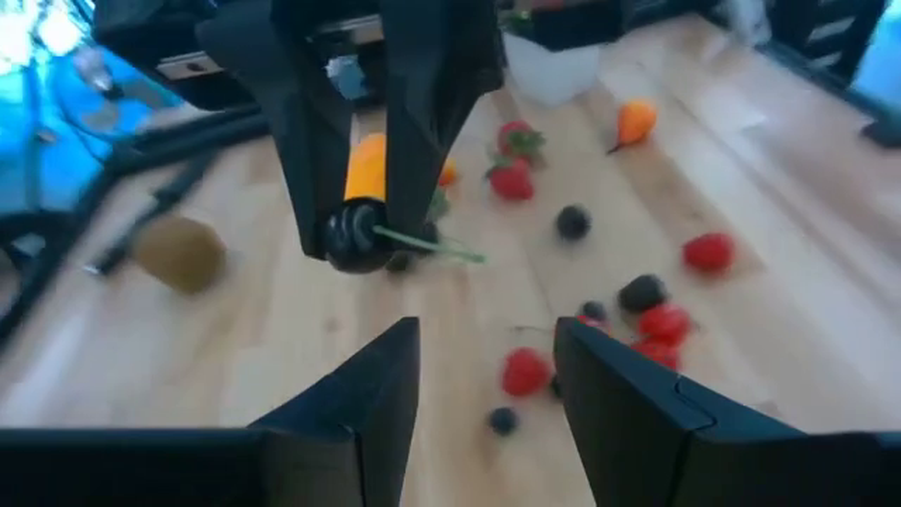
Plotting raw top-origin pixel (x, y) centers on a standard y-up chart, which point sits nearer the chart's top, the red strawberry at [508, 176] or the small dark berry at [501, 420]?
the small dark berry
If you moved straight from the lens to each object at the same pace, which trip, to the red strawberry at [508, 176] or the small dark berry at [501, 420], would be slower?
the red strawberry
